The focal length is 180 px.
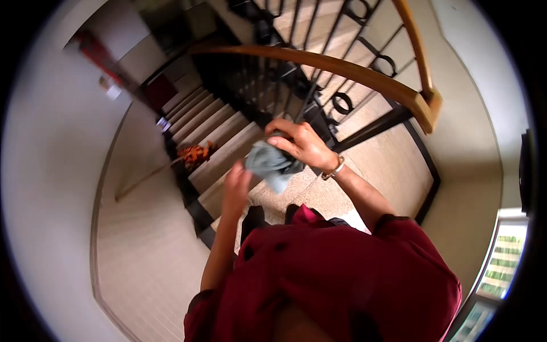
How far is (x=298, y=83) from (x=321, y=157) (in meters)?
0.630

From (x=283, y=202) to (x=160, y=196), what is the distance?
35.93 inches

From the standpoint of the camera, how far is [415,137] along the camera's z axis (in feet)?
4.639

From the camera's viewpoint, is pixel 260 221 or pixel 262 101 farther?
pixel 262 101

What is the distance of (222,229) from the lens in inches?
12.98

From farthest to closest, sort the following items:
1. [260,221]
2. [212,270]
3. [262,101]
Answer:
[262,101] > [260,221] > [212,270]

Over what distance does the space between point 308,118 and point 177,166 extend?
1.321 meters

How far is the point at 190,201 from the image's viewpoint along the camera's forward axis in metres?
1.675

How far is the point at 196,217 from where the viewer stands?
1384mm

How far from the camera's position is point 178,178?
163.0 centimetres

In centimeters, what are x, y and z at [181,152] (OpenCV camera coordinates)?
(-88.3, -20.8, 164.5)

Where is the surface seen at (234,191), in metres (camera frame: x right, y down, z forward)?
(-0.063, 0.035, 0.331)

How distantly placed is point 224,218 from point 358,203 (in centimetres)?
27.0

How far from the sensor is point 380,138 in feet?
4.519

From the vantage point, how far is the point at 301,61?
61.0cm

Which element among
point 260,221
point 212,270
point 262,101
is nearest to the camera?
point 212,270

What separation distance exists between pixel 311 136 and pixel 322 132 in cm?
89.3

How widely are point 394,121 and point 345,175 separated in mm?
360

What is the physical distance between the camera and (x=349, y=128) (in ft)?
4.289

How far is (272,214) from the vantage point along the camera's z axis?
1.257 meters

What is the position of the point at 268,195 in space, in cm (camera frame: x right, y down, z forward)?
(0.6, 16.1, 125.6)
